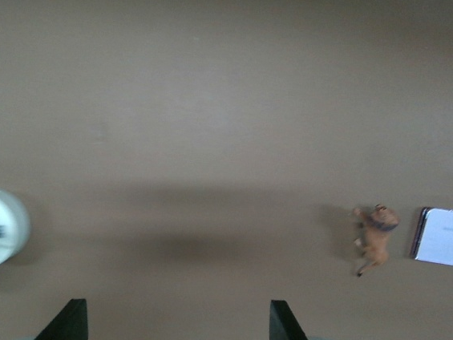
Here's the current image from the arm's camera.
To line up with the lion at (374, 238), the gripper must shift right.
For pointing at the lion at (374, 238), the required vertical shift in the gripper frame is down.
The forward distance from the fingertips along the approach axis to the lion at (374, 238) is 0.279 m.
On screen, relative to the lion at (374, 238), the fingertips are lower.
